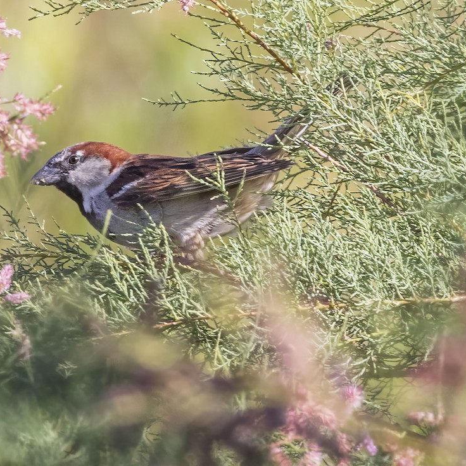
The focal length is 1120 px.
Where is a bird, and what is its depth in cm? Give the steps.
Pixel: (174, 187)
Edges: (33, 183), (293, 164)
Size in the image = √((293 - 33)² + (183 - 164)²) = 261 px
True size ≈ 12.2 cm
Distance from the camera = focal length · true size / size in the image = 1120 · 12.2 / 261 = 52.4 cm
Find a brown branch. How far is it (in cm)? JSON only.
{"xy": [240, 25], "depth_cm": 42.6}
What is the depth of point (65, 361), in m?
0.294
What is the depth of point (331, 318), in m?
0.369
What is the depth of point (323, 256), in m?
0.378
